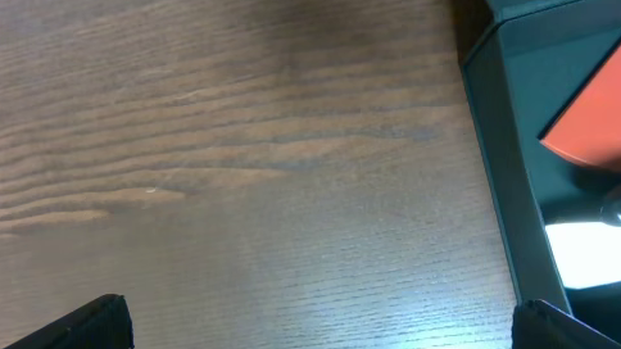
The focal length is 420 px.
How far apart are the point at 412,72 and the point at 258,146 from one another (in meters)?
0.115

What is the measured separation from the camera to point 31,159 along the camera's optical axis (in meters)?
0.312

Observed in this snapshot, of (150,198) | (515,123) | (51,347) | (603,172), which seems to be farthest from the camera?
(150,198)

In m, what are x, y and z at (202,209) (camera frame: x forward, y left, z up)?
(0.293, 0.075, -0.025)

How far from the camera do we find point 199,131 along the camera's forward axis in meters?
0.293

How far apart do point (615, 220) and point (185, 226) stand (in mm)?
262

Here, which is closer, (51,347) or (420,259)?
(51,347)

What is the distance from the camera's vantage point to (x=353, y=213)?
0.914 ft

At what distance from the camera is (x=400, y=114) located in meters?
0.274

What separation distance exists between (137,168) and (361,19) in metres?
0.187

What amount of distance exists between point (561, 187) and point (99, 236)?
0.317 meters

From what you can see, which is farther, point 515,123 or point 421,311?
point 421,311

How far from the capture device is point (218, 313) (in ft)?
0.956

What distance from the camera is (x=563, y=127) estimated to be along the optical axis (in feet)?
0.819

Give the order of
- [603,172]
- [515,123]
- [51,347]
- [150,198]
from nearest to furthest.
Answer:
[51,347] < [515,123] < [603,172] < [150,198]

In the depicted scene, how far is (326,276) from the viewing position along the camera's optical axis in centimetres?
28.1

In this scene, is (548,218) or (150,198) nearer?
(548,218)

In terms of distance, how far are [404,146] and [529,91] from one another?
0.284ft

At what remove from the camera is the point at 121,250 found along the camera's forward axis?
11.87 inches

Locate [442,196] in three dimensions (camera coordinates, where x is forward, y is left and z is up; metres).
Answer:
(0.271, -0.086, -0.015)

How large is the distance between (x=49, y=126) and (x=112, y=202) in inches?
2.94

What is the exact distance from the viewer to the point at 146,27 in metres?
0.299

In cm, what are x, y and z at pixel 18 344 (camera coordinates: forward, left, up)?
(7.0, 4.8, -2.8)
